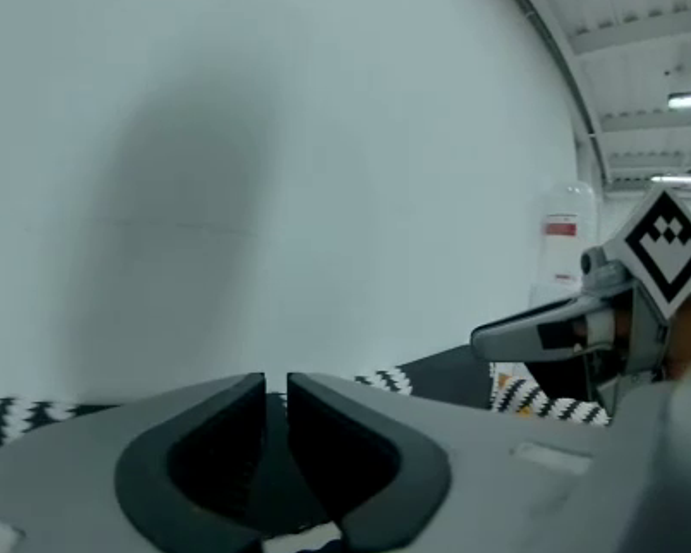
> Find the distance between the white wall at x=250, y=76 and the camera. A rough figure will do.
approx. 34cm
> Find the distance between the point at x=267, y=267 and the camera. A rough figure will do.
approx. 41cm
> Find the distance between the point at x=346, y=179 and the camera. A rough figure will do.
approx. 48cm
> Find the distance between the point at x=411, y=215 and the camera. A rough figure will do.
approx. 60cm
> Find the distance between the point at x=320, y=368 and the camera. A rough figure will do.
approx. 50cm
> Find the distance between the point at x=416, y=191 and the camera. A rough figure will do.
approx. 60cm
